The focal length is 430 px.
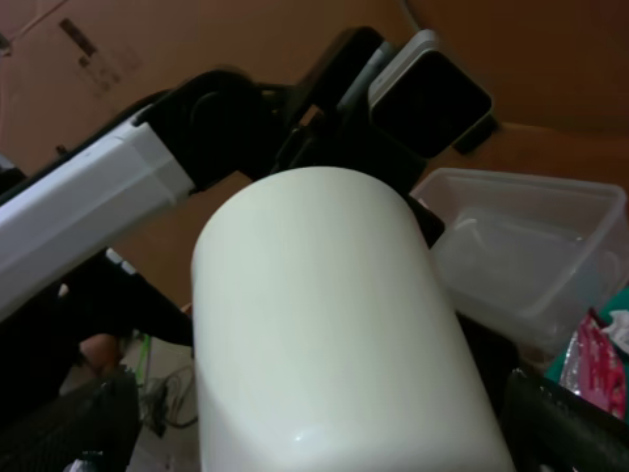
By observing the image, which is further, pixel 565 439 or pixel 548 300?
pixel 548 300

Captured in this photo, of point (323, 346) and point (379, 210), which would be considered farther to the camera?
point (379, 210)

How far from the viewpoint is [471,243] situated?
0.683 metres

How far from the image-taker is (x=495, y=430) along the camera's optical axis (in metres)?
0.078

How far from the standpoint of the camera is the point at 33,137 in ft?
2.502

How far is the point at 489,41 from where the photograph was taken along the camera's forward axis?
767mm

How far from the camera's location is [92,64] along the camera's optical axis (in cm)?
77.3

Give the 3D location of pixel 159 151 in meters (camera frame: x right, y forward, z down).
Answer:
(-0.090, 0.247, -0.049)

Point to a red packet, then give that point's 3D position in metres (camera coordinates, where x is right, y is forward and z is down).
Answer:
(595, 371), at (0.273, 0.406, 0.132)

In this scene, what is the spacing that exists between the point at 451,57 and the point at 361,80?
0.091 meters

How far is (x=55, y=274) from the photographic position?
0.896 ft

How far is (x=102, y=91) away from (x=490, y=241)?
0.734m

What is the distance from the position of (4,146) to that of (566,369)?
0.915m

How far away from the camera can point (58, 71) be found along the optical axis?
2.478 ft

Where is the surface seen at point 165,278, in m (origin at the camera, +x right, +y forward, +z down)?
(-0.318, 0.913, 0.091)

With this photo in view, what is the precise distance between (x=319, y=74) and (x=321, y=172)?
172 mm

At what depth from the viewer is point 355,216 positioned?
3.99 inches
